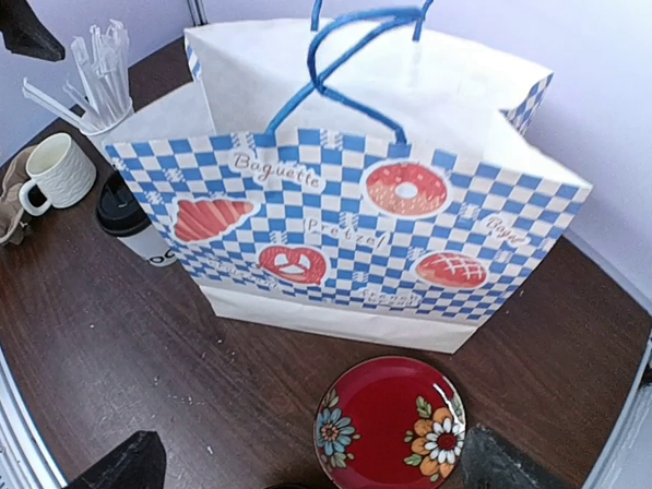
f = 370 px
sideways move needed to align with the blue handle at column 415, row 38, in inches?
3.0 inches right

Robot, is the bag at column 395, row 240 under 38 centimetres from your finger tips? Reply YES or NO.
YES

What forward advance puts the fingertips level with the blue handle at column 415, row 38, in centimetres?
Approximately 21.0 centimetres

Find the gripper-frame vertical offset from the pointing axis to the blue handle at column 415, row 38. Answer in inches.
5.6 inches up

